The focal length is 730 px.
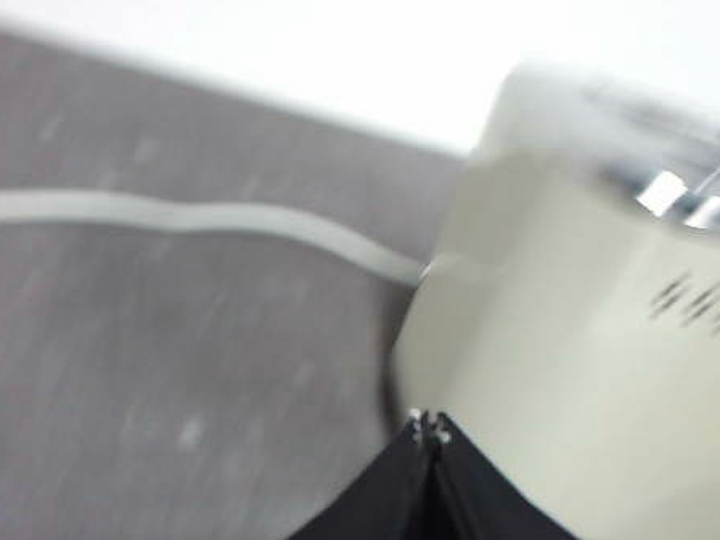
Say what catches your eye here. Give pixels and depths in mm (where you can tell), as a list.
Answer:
- toaster (659, 388): 263 mm
- cord (147, 214)

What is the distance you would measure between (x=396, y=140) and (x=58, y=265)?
0.451 meters

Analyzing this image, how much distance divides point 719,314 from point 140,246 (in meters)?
0.334

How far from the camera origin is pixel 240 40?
2.420 ft

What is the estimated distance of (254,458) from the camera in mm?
331

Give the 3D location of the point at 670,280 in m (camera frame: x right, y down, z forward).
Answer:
(0.106, 0.003, 0.241)

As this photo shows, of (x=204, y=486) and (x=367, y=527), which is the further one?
(x=204, y=486)

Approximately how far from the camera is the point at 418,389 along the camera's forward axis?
13.56 inches

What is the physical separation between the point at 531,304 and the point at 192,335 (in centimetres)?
20.0

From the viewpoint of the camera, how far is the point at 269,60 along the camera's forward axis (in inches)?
29.56

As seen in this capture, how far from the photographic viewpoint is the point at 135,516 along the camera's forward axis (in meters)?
0.289

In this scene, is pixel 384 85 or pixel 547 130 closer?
pixel 547 130

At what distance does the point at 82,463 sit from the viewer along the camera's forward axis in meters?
0.304

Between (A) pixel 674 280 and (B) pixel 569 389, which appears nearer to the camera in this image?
(A) pixel 674 280

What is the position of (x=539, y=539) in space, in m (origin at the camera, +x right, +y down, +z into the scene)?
(0.021, 0.032, 0.085)

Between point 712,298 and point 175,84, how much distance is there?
1.957 ft

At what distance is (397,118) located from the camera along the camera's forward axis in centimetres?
80.3

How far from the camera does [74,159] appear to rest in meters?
0.531
